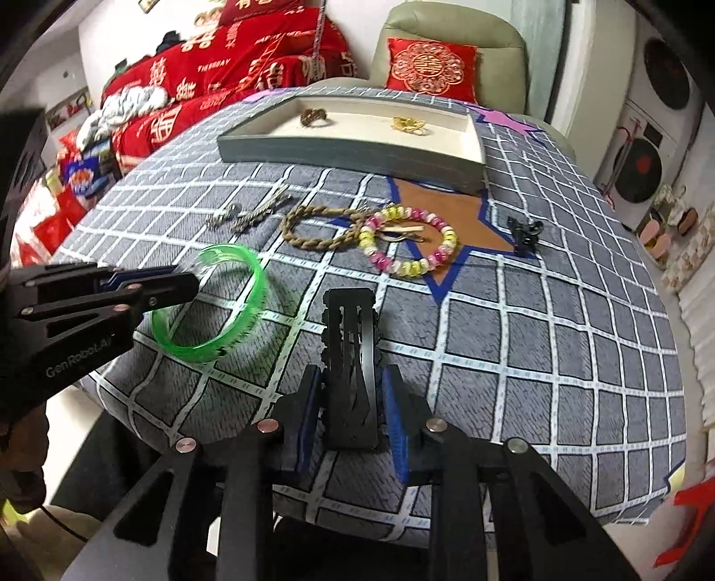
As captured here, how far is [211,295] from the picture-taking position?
162mm

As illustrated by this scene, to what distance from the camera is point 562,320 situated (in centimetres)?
14.7

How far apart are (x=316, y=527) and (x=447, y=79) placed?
1.316m

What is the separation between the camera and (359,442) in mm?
108

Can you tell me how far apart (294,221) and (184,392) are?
143 mm

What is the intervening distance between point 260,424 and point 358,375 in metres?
0.056

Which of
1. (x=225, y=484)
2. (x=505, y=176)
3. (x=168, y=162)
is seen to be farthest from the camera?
(x=168, y=162)

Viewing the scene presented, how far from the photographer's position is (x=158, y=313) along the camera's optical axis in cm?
14.4

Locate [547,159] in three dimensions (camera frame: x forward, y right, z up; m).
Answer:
(0.321, 0.327, 0.242)

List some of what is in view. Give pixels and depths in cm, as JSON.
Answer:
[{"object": "black clip", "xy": [351, 357], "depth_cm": 12.4}]

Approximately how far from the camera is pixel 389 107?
340 mm

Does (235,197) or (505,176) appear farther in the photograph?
(505,176)

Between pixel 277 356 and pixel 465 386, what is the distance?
0.099m

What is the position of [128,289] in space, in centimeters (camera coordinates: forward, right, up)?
(10.2, -10.9, 0.8)

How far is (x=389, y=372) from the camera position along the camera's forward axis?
0.111 metres

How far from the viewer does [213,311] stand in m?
0.155

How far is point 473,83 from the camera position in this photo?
0.801m

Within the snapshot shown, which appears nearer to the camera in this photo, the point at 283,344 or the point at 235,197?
the point at 283,344
